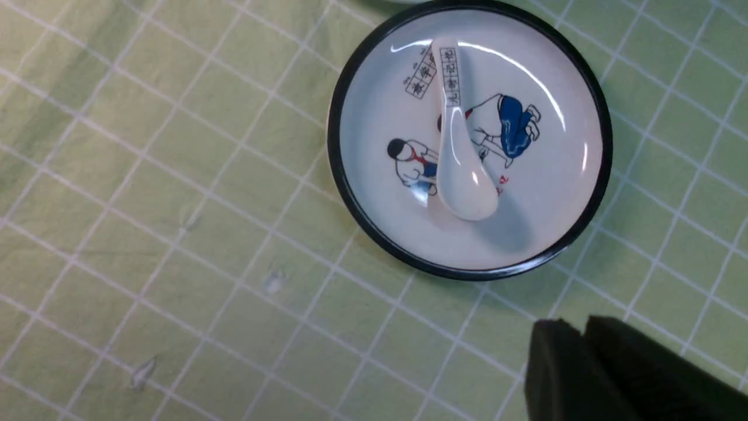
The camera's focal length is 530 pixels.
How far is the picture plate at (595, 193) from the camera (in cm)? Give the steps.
True size ≈ 19.1 cm
Edge pixels: (326, 140), (612, 140)
Size in the image = 612 − 326 = 286 px
Depth = focal length × true size ÷ size in the image = 530 × 19.1 ÷ 286 = 35.4 cm
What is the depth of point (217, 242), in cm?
34.4
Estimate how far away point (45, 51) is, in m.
0.343
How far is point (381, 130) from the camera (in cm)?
35.8
